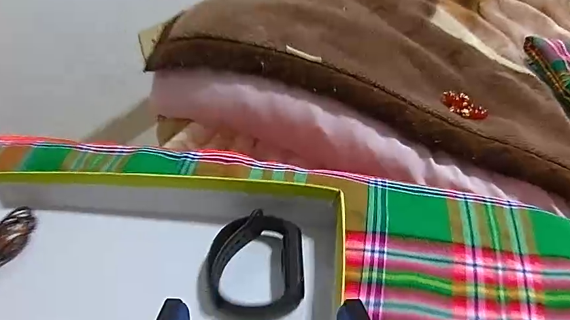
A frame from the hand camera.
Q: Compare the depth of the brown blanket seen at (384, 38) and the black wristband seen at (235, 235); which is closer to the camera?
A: The black wristband.
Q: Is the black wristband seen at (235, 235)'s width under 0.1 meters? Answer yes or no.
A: Yes.
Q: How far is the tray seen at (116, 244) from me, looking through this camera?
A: 10.0 inches.
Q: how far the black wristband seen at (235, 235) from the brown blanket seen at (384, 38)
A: 13.0 inches.
